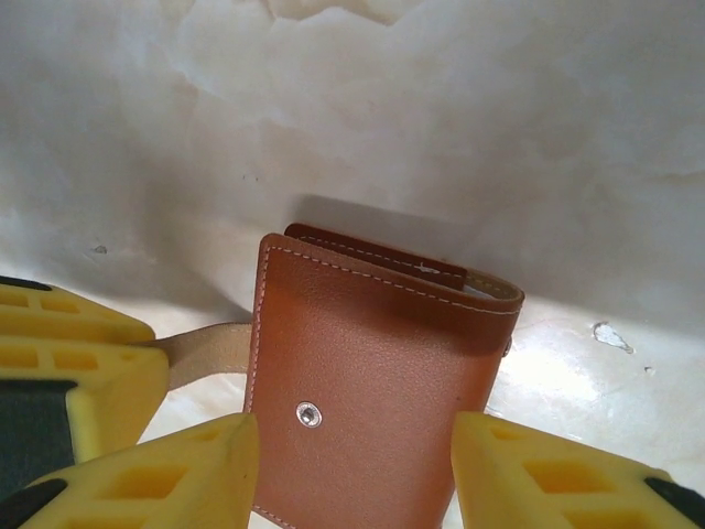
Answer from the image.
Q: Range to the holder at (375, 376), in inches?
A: 4.8
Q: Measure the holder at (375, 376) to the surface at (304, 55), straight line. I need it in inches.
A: 3.7
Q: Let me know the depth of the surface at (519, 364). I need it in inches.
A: 5.2
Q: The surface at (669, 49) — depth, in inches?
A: 3.9
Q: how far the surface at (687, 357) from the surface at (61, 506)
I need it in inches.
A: 5.7
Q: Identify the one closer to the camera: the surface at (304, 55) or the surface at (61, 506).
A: surface at (61, 506)
